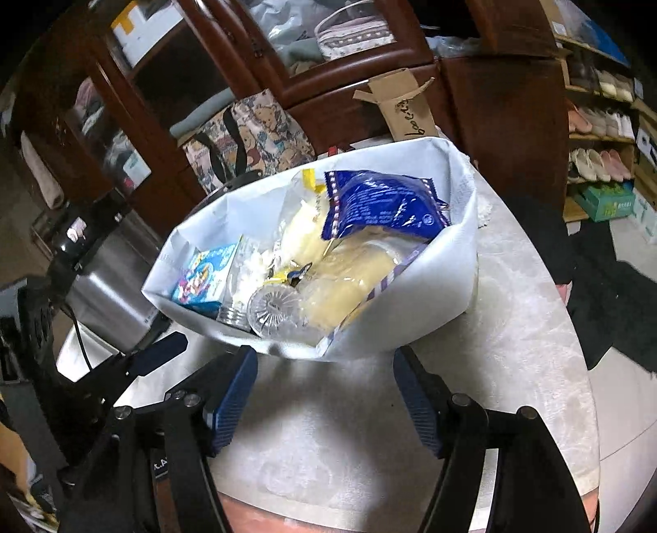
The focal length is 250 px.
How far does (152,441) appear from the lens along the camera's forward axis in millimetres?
61

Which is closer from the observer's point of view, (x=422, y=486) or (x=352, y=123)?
(x=422, y=486)

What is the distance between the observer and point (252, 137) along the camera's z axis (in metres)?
0.425

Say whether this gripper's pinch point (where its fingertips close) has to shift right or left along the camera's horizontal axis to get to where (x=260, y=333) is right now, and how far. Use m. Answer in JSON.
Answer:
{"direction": "left", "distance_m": 0.047}

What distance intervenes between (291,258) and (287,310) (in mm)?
48

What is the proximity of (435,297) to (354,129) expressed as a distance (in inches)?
20.94

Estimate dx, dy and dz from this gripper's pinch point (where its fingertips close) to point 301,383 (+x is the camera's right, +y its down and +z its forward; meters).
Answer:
(-0.020, 0.046, 0.069)

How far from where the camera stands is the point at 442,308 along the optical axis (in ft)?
0.468

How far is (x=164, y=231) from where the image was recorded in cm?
79.2

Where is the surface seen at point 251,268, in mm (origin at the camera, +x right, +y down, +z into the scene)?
(-60, -14, 204)

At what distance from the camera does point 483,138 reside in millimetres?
440

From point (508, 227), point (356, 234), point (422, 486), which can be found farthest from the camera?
point (508, 227)

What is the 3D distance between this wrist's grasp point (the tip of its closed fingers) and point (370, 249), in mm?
66

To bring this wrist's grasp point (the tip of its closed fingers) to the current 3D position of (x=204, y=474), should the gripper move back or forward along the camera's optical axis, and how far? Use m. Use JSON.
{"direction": "back", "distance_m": 0.086}

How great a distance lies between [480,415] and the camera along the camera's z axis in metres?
0.061

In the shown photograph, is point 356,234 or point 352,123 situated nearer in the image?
point 356,234

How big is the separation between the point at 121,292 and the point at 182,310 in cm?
21.0

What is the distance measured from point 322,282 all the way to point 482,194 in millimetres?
235

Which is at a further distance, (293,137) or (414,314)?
(293,137)

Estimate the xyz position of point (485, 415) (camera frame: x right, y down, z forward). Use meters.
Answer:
(0.052, 0.042, 0.061)

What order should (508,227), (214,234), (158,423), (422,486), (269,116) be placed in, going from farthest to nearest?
1. (269,116)
2. (214,234)
3. (508,227)
4. (422,486)
5. (158,423)

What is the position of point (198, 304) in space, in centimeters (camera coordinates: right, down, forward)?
(-13.0, 2.0, 23.8)

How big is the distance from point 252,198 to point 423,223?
195 millimetres

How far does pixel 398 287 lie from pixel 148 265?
38.3cm

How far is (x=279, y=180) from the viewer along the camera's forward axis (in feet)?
0.779

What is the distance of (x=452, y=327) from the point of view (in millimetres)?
173

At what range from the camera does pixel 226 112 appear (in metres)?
0.386
